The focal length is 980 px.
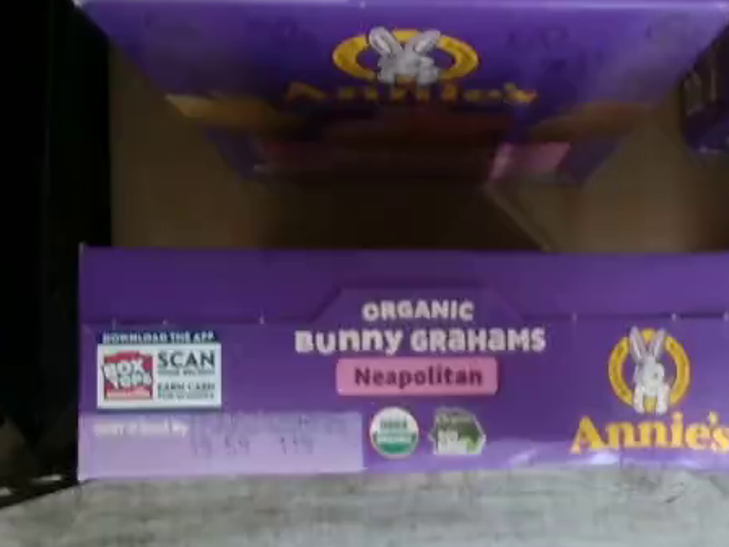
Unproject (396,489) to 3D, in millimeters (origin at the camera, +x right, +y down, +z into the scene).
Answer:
(15, 102, 461)

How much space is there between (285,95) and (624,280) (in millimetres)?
116

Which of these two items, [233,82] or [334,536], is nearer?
[233,82]

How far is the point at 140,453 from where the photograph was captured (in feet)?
0.643

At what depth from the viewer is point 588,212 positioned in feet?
1.307

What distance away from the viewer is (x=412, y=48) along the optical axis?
225 mm

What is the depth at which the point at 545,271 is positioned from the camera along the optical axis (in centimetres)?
19.2

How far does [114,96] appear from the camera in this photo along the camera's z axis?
0.415 metres

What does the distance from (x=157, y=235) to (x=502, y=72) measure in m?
0.209

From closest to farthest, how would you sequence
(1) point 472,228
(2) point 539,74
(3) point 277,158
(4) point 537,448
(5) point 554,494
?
(4) point 537,448
(2) point 539,74
(3) point 277,158
(1) point 472,228
(5) point 554,494

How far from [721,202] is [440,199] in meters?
0.114

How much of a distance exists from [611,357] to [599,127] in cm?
12.1

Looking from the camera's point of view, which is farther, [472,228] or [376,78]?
[472,228]

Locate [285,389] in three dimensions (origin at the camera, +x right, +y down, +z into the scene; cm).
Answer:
(-1.6, 2.3, 19.4)

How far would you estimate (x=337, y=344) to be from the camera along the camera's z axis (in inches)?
7.61

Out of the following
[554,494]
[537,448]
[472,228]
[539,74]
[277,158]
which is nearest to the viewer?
[537,448]

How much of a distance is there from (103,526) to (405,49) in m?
0.328

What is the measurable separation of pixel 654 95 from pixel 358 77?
0.078 meters

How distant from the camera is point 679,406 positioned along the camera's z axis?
0.617ft

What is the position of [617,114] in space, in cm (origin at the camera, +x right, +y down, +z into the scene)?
(7.1, -4.5, 27.6)

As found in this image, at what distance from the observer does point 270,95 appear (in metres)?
0.268

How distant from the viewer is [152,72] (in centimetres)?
25.1
